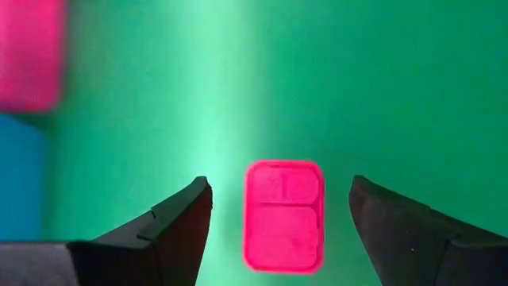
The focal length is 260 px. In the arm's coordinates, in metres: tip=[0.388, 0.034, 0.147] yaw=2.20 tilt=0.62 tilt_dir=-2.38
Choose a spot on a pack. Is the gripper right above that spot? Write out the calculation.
Pack: at (283, 216)
Where the gripper would land: (281, 197)
Gap right in the picture ≈ 0.001 m
Gap up in the picture ≈ -0.011 m
Picture right, in the arm's axes = (cos(yaw), sin(yaw)) = (cos(2.20), sin(2.20)) = (-0.589, 0.808)
Picture up, in the arm's axes = (-sin(yaw), cos(yaw)) = (-0.808, -0.589)
Move = gap right · picture right + gap up · picture up = 0.001 · (-0.589, 0.808) + (-0.011) · (-0.808, -0.589) = (0.008, 0.007) m
New position = tip + move = (0.388, 0.034) + (0.008, 0.007) = (0.396, 0.041) m
Distance to move = √(0.008² + 0.007²) = 0.011 m
Lined up (within 0.02 m)? 0.011 < 0.02, so yes
